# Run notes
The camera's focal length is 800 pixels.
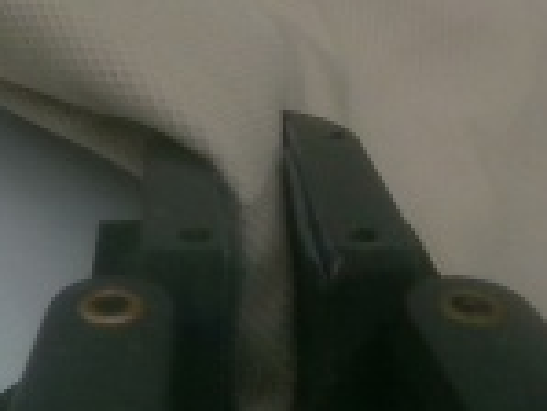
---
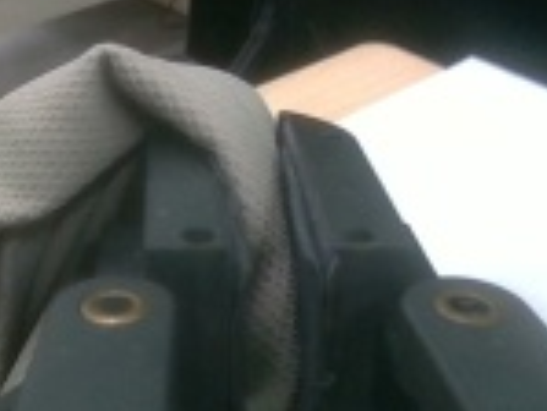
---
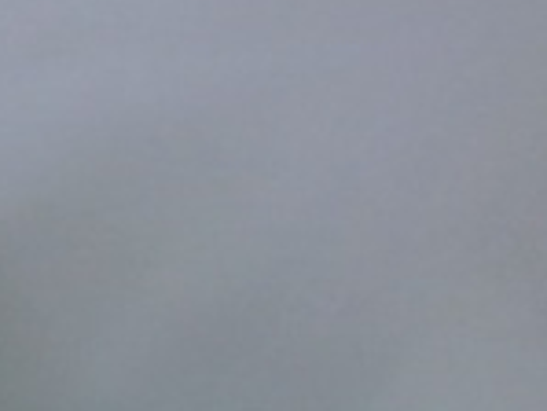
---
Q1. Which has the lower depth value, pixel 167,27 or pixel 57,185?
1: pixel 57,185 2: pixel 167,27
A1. 1

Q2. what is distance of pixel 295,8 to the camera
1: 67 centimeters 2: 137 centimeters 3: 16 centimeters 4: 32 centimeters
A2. 4

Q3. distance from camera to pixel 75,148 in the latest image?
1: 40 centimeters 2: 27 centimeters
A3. 2

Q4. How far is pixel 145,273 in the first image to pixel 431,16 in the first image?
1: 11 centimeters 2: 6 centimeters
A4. 1

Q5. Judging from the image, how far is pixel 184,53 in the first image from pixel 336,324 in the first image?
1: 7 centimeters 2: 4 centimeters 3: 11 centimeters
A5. 2

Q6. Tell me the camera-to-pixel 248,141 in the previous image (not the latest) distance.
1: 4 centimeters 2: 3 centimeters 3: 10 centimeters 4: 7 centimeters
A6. 3

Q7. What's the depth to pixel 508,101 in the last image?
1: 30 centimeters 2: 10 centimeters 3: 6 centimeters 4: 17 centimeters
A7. 1

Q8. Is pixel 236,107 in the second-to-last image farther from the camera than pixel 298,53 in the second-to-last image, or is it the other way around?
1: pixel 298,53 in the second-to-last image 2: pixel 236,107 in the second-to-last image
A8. 1

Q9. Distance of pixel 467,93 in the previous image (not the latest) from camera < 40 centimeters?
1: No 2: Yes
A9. 1

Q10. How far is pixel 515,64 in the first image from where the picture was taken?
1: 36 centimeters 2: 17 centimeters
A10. 2

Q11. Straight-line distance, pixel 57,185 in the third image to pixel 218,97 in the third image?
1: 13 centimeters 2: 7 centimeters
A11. 2

